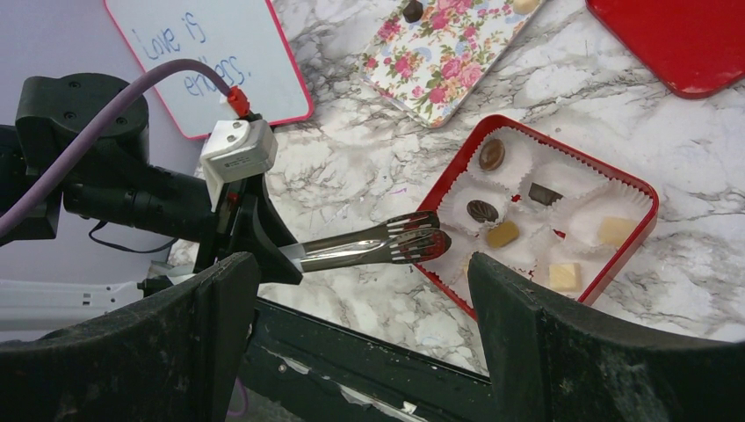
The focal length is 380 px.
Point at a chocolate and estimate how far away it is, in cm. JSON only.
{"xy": [482, 211], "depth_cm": 42.6}
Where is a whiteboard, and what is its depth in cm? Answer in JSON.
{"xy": [223, 32], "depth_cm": 60.7}
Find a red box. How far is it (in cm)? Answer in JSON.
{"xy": [495, 122], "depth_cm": 41.4}
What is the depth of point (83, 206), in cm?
29.2
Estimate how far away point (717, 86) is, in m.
0.341
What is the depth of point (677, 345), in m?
0.059
